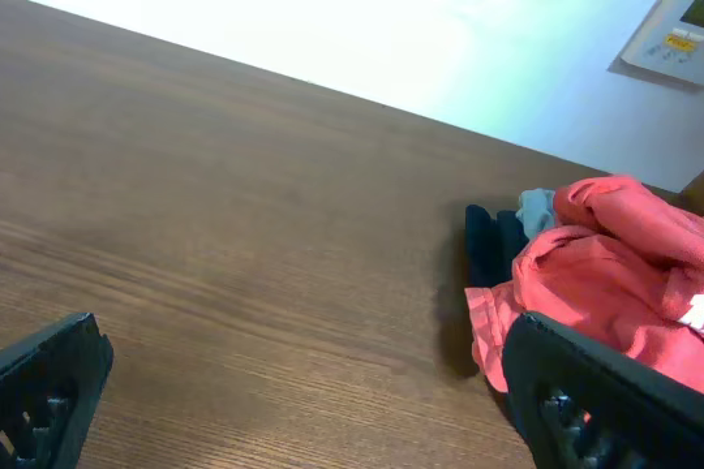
Input: Measured only along the gripper's pointing direction, how far away from the fingertips is the black garment at (494,236) in inches? Tell me briefly.
Output: Still 10.9 inches.
Input: The black garment at (494,236) right of the gripper?
Output: yes
